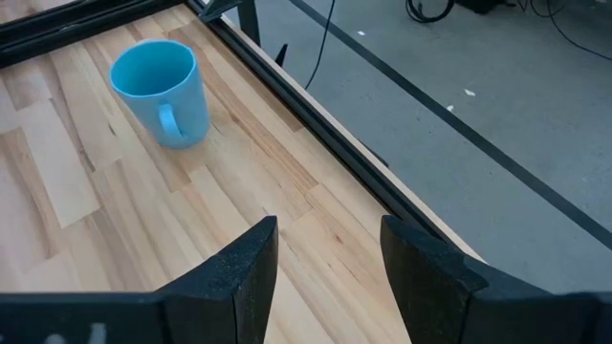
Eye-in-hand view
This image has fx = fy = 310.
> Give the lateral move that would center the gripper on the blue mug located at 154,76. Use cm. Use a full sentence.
The side-to-side move that centers the gripper on the blue mug located at 154,76 is 19.3 centimeters left.
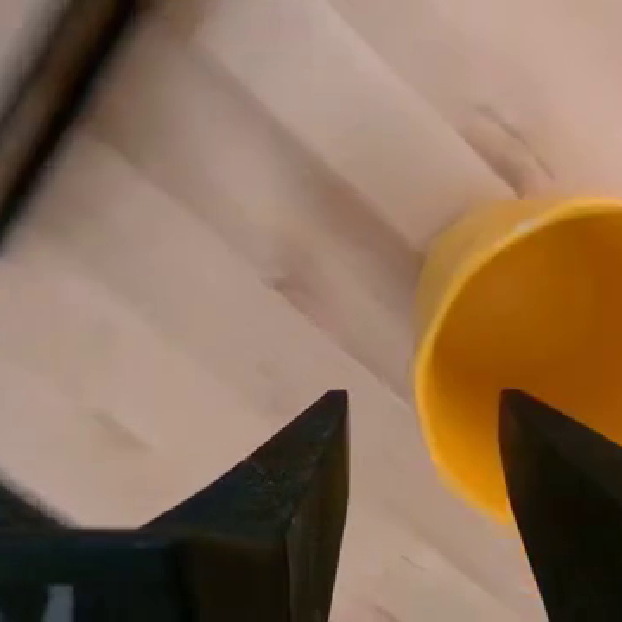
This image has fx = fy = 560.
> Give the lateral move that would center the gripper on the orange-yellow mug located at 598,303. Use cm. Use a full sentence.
The side-to-side move that centers the gripper on the orange-yellow mug located at 598,303 is 6.8 centimeters right.
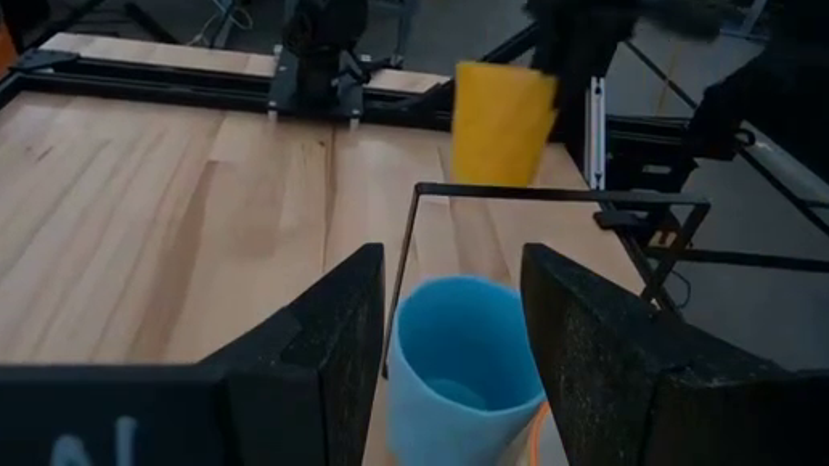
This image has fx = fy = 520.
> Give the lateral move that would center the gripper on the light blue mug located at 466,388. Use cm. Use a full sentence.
The side-to-side move that centers the gripper on the light blue mug located at 466,388 is 2.5 centimeters right.
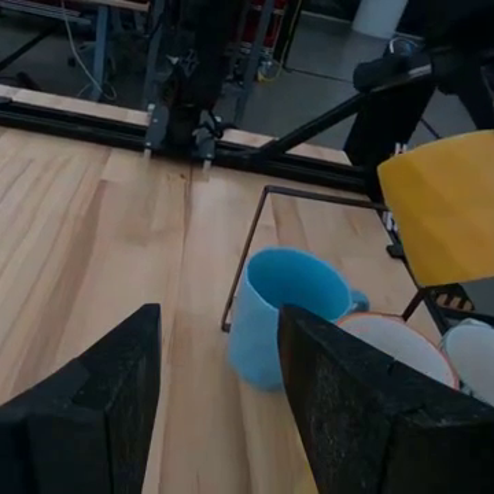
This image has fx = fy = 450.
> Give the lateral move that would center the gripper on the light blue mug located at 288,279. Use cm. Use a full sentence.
The side-to-side move that centers the gripper on the light blue mug located at 288,279 is 8.3 centimeters right.
